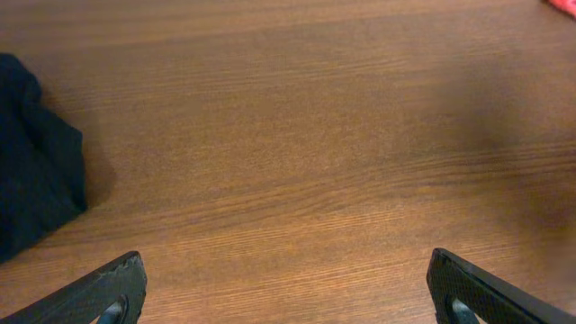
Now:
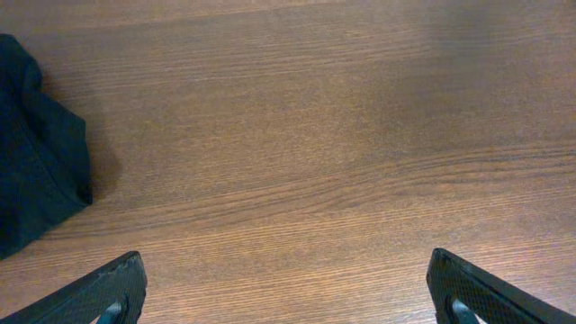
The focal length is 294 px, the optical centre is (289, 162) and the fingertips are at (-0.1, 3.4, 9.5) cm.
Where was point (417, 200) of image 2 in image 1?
[400, 201]
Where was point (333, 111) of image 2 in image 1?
[319, 120]
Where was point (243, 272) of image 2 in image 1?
[234, 274]
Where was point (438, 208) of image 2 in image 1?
[421, 209]
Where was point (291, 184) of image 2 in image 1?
[279, 189]
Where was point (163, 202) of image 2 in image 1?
[156, 209]
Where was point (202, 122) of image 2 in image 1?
[195, 133]
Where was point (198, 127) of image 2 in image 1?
[190, 137]
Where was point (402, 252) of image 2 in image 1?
[388, 251]
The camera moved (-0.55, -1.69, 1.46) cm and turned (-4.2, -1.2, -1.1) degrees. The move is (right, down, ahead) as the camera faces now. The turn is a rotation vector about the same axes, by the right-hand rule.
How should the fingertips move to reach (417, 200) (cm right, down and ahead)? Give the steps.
Match in image 1: (400, 201)
Lens distortion: small
With the camera's turn undone = (400, 201) rotated by (4.2, 1.2, 1.1) degrees = (406, 182)
Parallax in y = 182 - 200 = -18 px
Pixels from centre = 182 - 162 = 20 px
Depth = (focal length · move down - pixels from centre · move ahead) / parallax = (294 · (-1.69) - 20 · 1.46) / (-18) = (-496.86 - 29.2) / (-18) = -526.06 / (-18) = 29.2 cm
Right of the camera = (x - centre x) · depth / focal length = (417 - 289) · 29.2 / 294 = 12.7 cm
Down from the camera = (y - centre y) · depth / focal length = (200 - 162) · 29.2 / 294 = 3.8 cm
From the fingertips = (right, down, depth) - fingertips = (12.7, 3.8, 29.2) - (-0.1, 3.4, 9.5) = (12.8, 0.4, 19.7) cm
Would the fingertips close on that exact spot? no
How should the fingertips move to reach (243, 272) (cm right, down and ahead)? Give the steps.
Match in image 1: (234, 274)
Lens distortion: small
With the camera's turn undone = (234, 274) rotated by (4.2, 1.2, 1.1) degrees = (240, 249)
Parallax in y = 249 - 272 = -23 px
Pixels from centre = 249 - 162 = 87 px
Depth = (focal length · move down - pixels from centre · move ahead) / parallax = (294 · (-1.69) - 87 · 1.46) / (-23) = (-496.86 - 127.02) / (-23) = -623.88 / (-23) = 27.1 cm
Right of the camera = (x - centre x) · depth / focal length = (243 - 289) · 27.1 / 294 = -4.2 cm
Down from the camera = (y - centre y) · depth / focal length = (272 - 162) · 27.1 / 294 = 10.1 cm
From the fingertips = (right, down, depth) - fingertips = (-4.2, 10.1, 27.1) - (-0.1, 3.4, 9.5) = (-4.1, 6.7, 17.6) cm
Would the fingertips close on that exact spot? no
